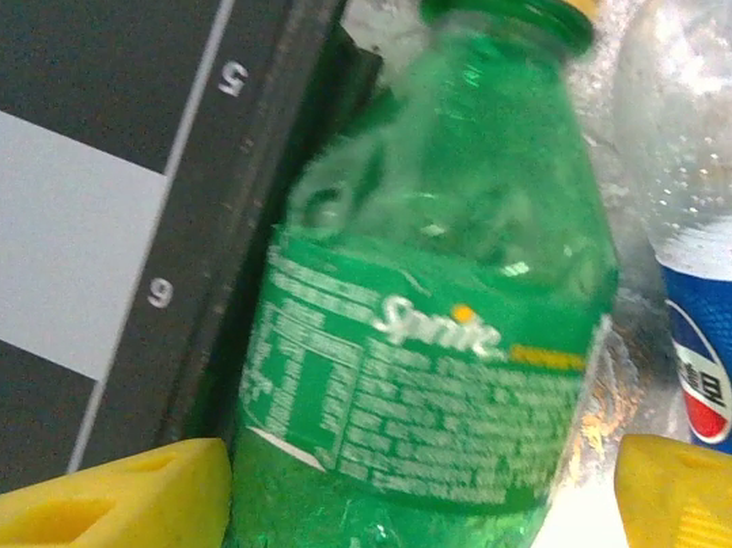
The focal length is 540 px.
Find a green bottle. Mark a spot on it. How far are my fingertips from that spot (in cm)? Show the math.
Where the fingertips would meet: at (420, 466), depth: about 9.3 cm
Green bottle: at (440, 282), depth: about 7.2 cm
Ahead = object depth - fingertip depth = 7.2 - 9.3 = -2.1 cm
Right of the fingertips: about 0.2 cm
Down from the fingertips: about -3.3 cm
Distance = sqrt(ahead^2 + right^2 + down^2) = sqrt((-2.1)^2 + 0.2^2 + (-3.3)^2) = 3.9 cm
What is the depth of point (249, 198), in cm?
9.1
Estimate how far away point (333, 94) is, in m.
0.100
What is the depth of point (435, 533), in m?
0.075
